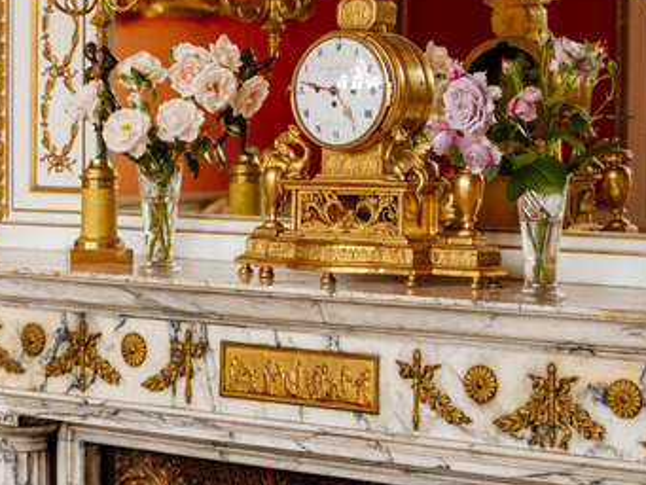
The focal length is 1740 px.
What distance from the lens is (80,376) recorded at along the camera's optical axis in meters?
3.60

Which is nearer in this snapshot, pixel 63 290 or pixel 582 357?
pixel 582 357

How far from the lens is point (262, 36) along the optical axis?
3.86 meters

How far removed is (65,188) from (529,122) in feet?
4.80

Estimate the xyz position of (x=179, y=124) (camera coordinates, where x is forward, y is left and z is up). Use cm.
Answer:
(356, 30, 24)

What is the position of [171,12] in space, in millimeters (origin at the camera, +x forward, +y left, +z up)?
(4040, 354, 538)

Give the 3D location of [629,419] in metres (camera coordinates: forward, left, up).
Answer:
(2.85, -0.49, -0.28)

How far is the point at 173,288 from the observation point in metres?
3.36

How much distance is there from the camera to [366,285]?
10.6 feet

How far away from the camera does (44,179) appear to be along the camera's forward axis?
14.0 feet

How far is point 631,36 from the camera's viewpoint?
3316 mm

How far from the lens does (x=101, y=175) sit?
3.79 meters

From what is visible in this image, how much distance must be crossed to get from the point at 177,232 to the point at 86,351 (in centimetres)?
49

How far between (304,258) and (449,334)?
0.40 meters

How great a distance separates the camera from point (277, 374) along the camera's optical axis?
3.28 m

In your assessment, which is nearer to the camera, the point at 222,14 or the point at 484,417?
the point at 484,417

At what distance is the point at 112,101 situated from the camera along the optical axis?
379 cm

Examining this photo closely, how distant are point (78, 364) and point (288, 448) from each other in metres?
0.56

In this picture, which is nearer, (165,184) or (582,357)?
(582,357)

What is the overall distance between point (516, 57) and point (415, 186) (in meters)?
0.37

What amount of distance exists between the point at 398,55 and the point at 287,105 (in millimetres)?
599
